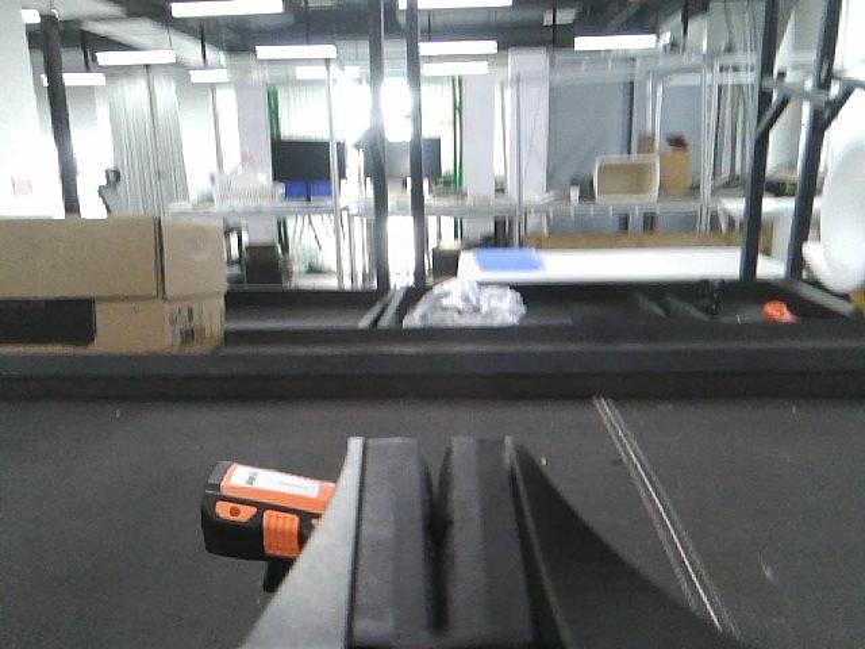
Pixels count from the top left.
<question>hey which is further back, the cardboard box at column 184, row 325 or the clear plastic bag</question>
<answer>clear plastic bag</answer>
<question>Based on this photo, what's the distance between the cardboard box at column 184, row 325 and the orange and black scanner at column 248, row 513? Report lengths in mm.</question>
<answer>804</answer>
